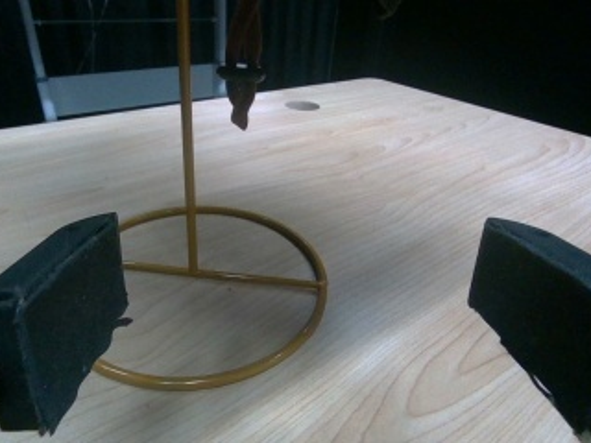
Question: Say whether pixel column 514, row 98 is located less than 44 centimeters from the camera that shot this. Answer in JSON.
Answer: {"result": false}

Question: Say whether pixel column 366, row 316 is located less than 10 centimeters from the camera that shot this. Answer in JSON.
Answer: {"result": false}

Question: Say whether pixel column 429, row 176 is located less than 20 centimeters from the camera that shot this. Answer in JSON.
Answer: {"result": false}

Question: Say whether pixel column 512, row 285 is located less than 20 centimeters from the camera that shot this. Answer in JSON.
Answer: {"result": true}

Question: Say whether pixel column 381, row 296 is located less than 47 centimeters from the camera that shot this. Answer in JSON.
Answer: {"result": true}

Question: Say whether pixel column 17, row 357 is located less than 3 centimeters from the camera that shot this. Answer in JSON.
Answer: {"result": false}

